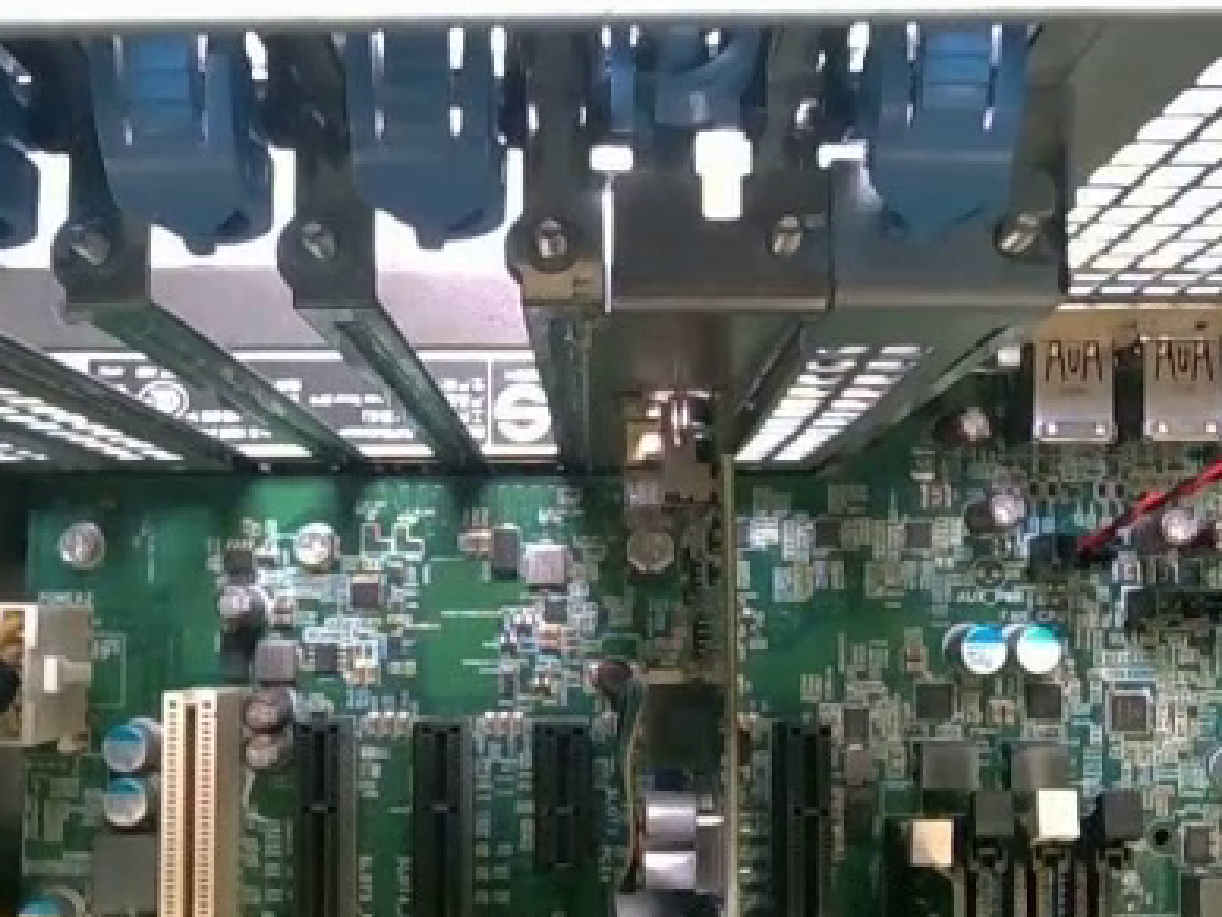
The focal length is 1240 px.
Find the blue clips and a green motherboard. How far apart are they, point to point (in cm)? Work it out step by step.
Blue clips: at (165, 121), depth ≈ 9.5 cm
Green motherboard: at (477, 625), depth ≈ 21.7 cm
Offset across the image ≈ 4.6 cm
Depth offset = 21.7 − 9.5 = 12.2 cm
Total distance = √(offset across the image² + depth offset²) = √(4.6² + 12.2²) = 13.0 cm
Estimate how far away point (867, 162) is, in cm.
9.8
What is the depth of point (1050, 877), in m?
0.205
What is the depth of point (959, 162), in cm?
9.6
